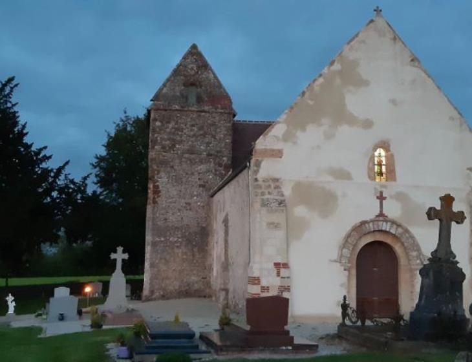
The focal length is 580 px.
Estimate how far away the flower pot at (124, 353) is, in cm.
1068.0
